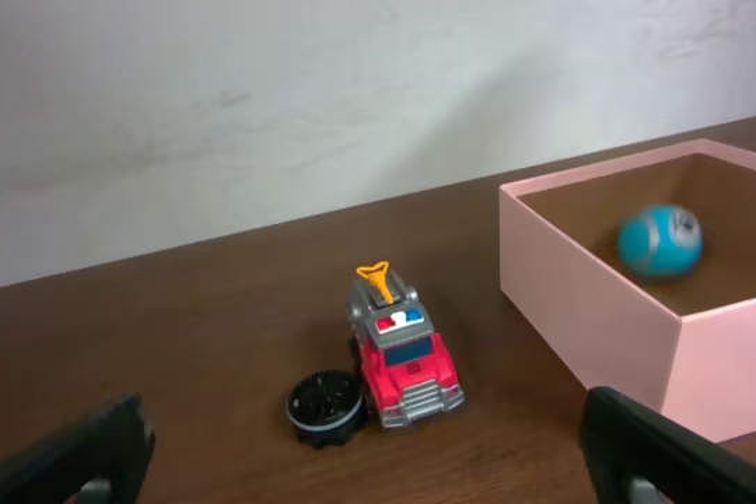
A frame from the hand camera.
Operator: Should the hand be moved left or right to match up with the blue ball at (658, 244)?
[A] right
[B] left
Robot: A
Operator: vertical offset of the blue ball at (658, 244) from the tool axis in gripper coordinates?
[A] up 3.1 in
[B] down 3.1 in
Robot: B
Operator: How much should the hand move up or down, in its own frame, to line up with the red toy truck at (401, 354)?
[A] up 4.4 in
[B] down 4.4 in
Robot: B
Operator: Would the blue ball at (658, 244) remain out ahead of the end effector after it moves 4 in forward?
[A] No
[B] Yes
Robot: B
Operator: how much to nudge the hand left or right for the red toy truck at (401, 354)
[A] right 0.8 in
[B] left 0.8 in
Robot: A
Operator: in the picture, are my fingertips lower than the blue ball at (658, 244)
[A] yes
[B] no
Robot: A
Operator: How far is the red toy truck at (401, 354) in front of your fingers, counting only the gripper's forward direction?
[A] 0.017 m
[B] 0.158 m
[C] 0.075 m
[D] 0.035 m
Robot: B
